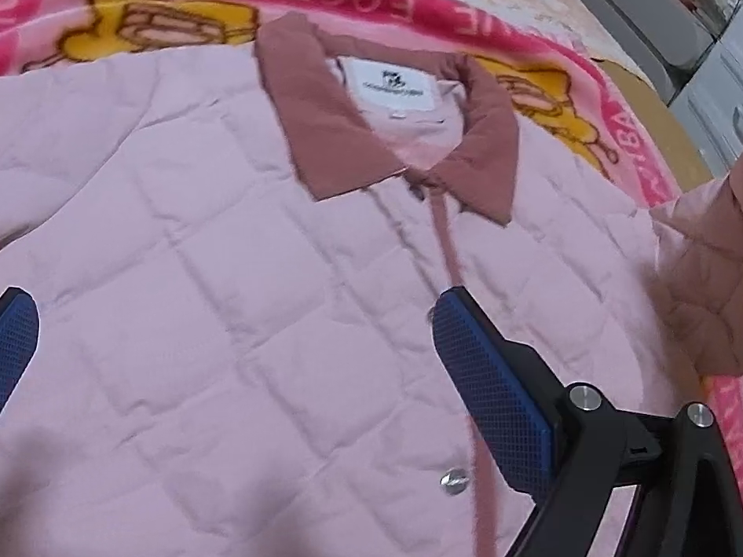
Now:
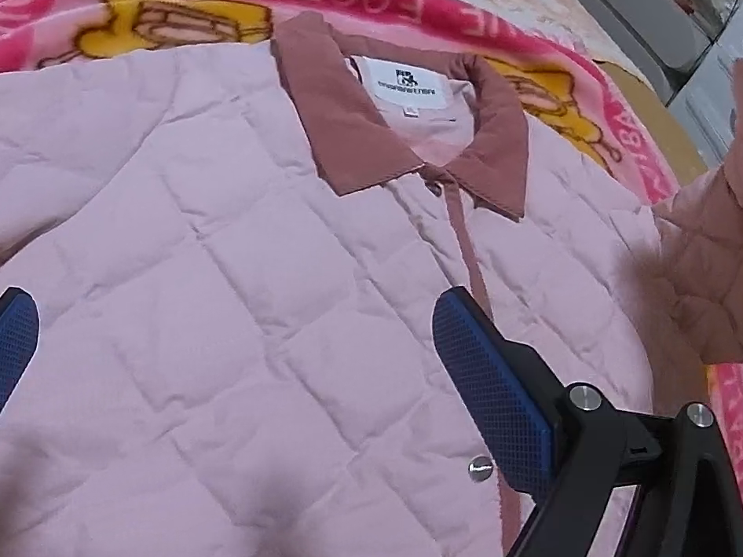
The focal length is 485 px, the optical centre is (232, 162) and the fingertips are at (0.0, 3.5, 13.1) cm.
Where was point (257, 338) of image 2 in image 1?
[226, 345]
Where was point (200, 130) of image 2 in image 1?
[178, 134]
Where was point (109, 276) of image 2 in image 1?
[79, 281]
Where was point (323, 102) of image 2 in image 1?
[304, 105]
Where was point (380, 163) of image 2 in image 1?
[362, 167]
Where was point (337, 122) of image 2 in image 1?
[318, 126]
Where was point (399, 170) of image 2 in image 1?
[381, 174]
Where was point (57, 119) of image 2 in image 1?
[37, 123]
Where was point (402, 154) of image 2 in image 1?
[385, 157]
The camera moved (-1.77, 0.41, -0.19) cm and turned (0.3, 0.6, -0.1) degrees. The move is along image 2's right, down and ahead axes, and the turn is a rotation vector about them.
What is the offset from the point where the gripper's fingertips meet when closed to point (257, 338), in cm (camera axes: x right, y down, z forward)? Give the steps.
Match in image 1: (226, 345)
Lens distortion: small
With the camera's turn undone = (226, 345) rotated by (-0.3, -0.6, 0.1) degrees = (221, 348)
Shift in x = 221 − 257 = -36 px
Pixels from centre = 221 − 232 = -11 px
Depth = (focal length × move right − pixels from centre × move ahead) / shift = (485 × (-1.77) − (-11) × (-0.19)) / (-36) = (-858.45 − 2.09) / (-36) = -860.54 / (-36) = 23.9 cm
Right of the camera ≈ 1.3 cm
Down from the camera ≈ 9.1 cm
From the fingertips = (right, down, depth) − fingertips = (1.3, 9.1, 23.9) − (0.0, 3.5, 13.1) = (1.3, 5.6, 10.8) cm
Between the fingers? no
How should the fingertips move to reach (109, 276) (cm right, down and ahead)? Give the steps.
Match in image 1: (79, 281)
Lens distortion: too large to triangulate
Depth ≈ 23.2 cm
Right of the camera ≈ -6.1 cm
Down from the camera ≈ 5.7 cm
From the fingertips = (right, down, depth) − fingertips = (-6.1, 5.7, 23.2) − (0.0, 3.5, 13.1) = (-6.1, 2.2, 10.1) cm
Between the fingers? no
